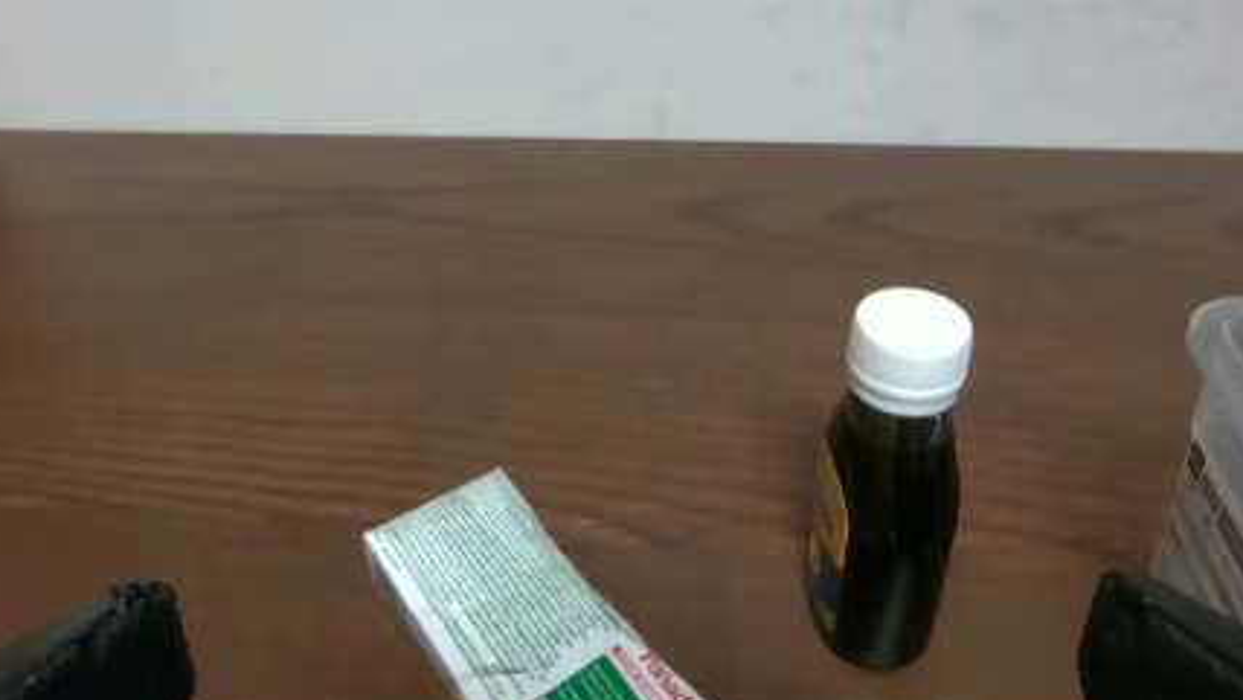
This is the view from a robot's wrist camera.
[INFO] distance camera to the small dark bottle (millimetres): 244
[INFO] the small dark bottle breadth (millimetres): 38
